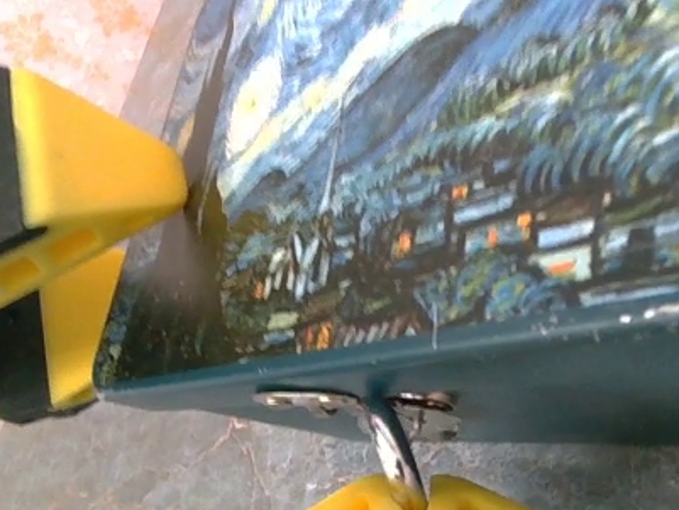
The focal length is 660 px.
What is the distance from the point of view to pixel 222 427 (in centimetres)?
27.1

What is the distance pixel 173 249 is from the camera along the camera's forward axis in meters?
0.152

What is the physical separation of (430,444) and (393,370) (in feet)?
0.330

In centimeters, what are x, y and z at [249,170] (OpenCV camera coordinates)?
(-1.7, -1.6, 13.1)

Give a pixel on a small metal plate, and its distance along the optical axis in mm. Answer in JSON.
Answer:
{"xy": [317, 402], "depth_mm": 99}

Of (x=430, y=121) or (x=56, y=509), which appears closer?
(x=430, y=121)

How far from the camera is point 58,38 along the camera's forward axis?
0.715 meters

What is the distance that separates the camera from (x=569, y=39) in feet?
0.225

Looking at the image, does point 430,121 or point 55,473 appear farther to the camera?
point 55,473

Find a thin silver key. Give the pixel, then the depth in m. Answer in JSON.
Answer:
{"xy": [395, 454], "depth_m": 0.089}

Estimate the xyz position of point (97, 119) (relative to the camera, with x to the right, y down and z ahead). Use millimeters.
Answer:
(-50, -28, 146)

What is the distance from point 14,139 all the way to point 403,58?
8.0 cm

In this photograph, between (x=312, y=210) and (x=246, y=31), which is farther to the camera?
(x=246, y=31)

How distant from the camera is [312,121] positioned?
0.116m

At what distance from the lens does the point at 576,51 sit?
0.220 ft

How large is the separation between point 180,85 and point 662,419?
0.157 meters

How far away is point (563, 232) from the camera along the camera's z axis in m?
0.059

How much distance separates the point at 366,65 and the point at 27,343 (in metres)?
0.167

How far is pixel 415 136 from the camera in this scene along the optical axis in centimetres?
8.7
